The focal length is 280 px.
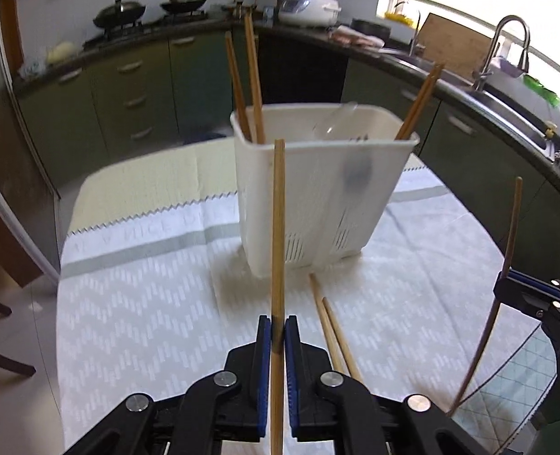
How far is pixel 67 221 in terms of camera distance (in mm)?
1236

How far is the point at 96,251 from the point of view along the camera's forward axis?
0.961 feet

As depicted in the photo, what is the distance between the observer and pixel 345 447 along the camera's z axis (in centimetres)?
4.9

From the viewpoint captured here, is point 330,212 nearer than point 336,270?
Yes

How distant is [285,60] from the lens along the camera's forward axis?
1195mm

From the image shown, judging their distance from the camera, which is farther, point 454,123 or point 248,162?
point 454,123

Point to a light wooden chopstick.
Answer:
[277,240]

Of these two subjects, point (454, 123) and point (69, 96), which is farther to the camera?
point (69, 96)

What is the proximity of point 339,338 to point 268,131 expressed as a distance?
19.8 cm

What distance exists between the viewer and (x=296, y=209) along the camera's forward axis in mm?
220

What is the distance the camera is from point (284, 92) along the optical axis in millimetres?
1326

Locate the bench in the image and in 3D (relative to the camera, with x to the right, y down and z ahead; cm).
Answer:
(133, 313), at (-14.9, 8.4, 24.7)

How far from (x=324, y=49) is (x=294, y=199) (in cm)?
107.7

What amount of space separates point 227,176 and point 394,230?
0.246 m

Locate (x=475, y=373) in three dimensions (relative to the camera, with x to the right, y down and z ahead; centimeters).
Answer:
(22.1, 15.5, 22.2)

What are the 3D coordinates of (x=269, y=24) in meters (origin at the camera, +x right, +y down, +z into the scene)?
(-0.055, -1.151, 1.269)

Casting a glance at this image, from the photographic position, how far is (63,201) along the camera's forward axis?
1.340 metres

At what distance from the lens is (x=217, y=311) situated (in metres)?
0.259

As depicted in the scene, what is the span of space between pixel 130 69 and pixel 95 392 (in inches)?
61.23

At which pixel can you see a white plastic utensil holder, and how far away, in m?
[315, 195], 0.214 m
